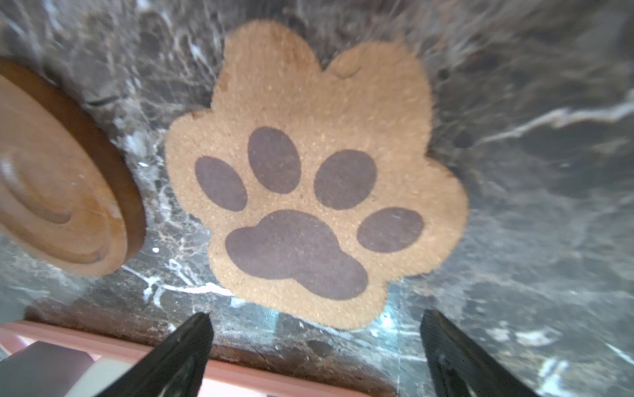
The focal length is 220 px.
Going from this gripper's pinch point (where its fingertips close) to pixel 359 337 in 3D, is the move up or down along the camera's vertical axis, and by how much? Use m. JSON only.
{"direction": "down", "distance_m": 0.026}

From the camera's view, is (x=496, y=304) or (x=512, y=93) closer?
(x=512, y=93)

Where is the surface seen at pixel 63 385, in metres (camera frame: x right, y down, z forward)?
(-0.225, 0.156, 0.196)

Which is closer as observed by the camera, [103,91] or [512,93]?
[512,93]

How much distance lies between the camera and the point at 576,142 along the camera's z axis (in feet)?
0.22

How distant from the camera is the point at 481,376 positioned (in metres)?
0.06

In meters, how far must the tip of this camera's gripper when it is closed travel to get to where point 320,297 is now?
0.02

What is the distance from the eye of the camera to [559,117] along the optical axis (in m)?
0.07

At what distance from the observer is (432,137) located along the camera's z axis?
0.07 m

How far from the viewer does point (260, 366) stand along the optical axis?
166 mm

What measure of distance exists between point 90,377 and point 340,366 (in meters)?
0.19

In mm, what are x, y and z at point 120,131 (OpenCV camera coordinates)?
(-86, -27, 97)

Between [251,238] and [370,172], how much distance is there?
0.06 meters

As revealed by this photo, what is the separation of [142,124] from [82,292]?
16.4cm

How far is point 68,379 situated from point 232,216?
25.8cm

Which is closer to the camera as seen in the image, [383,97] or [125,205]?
[383,97]

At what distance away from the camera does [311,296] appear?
0.368 ft

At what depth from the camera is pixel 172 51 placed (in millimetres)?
78

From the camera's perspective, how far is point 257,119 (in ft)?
0.25

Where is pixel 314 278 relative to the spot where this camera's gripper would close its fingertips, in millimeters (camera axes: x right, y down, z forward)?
(0, -14, 12)

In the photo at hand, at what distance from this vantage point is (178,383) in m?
0.08

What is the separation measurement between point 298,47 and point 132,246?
0.412 feet

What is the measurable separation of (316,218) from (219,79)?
0.06m

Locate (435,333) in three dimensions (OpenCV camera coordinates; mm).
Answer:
(45, 48, 84)

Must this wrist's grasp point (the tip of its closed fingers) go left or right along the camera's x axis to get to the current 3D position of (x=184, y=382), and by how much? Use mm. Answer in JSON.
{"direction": "left", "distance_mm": 47}
